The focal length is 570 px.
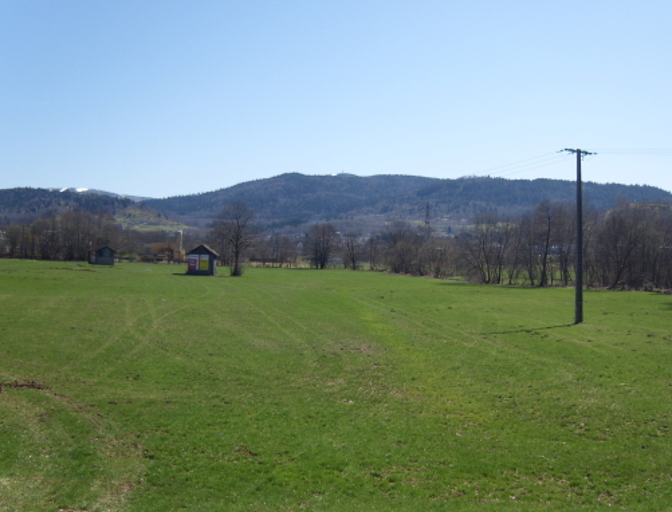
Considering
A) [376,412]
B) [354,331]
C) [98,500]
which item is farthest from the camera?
[354,331]

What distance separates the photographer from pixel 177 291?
51917 mm

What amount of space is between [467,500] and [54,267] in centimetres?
8236

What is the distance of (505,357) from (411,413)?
9.63 m

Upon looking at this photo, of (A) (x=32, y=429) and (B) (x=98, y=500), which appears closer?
(B) (x=98, y=500)

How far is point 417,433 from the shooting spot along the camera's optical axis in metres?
14.5

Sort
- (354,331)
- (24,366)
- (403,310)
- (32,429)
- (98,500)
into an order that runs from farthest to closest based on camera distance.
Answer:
(403,310) → (354,331) → (24,366) → (32,429) → (98,500)

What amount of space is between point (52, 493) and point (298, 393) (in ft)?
28.6

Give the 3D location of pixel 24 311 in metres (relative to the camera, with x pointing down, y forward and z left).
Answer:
(3.13, 33.12, 17.51)

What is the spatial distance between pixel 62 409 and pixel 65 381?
323 centimetres

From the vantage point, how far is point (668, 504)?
10.1 metres

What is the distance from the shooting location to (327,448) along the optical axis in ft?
43.5

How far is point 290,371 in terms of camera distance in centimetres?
2114

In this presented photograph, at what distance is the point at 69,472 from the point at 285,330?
19.4 metres

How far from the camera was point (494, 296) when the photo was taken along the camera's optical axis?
57.3 metres

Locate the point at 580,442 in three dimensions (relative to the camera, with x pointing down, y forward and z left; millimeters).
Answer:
(4534, 13776, -5917)

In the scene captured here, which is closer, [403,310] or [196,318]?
[196,318]

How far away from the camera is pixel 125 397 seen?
16.9 meters

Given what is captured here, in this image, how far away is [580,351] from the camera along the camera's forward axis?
25592 mm

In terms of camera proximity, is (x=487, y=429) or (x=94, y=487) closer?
(x=94, y=487)

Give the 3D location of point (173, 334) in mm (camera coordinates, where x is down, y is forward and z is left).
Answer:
(3779, 28067, 7801)

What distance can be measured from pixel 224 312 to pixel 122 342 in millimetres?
12201

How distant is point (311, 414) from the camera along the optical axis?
15.9 meters
